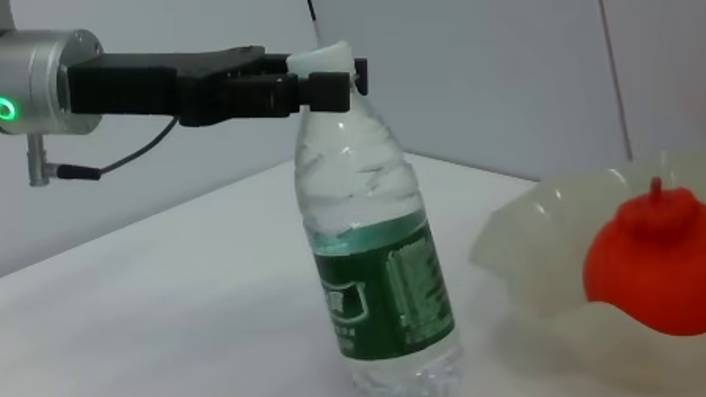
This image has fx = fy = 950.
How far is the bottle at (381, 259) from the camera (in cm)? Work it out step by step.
Physical size: about 5.7 cm
Edge pixels: (320, 277), (433, 245)
Size in the image = sqrt((433 - 320)^2 + (277 - 245)^2) = 117 px
Depth = focal length * physical size / size in the image = 950 * 5.7 / 117 = 46.3 cm
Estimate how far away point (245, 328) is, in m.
0.657
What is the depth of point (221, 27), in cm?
97.7
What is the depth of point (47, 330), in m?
0.744
